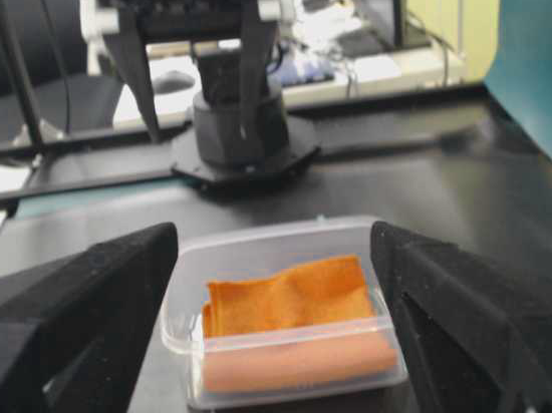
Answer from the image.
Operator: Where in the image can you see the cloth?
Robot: column 290, row 300
